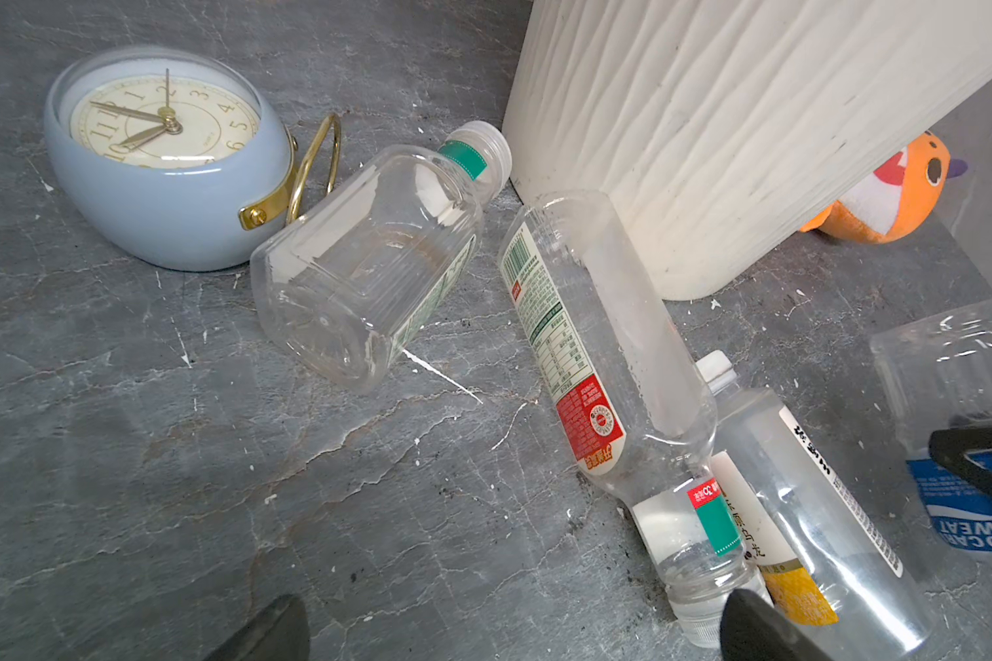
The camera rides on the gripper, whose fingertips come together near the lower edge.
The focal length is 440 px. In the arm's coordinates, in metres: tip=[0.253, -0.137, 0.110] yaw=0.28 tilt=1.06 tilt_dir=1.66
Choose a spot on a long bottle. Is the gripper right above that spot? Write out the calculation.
Long bottle: pixel (624, 383)
Spot straight below the gripper: (431, 647)
Gap right in the picture ≈ 0.065 m
Gap up in the picture ≈ 0.091 m
Picture right, in the arm's axes = (cos(yaw), sin(yaw)) = (cos(0.28), sin(0.28)) = (0.961, 0.276)
Picture up, in the arm's axes = (-sin(yaw), cos(yaw)) = (-0.276, 0.961)
Move = gap right × picture right + gap up × picture up = 0.065 × (0.961, 0.276) + 0.091 × (-0.276, 0.961) = (0.037, 0.105) m
Goal = tip + move = (0.253, -0.137) + (0.037, 0.105) = (0.290, -0.032) m
Length of the move = √(0.037² + 0.105²) = 0.111 m
Lined up (within 0.02 m)? 0.111 ≥ 0.02, so no
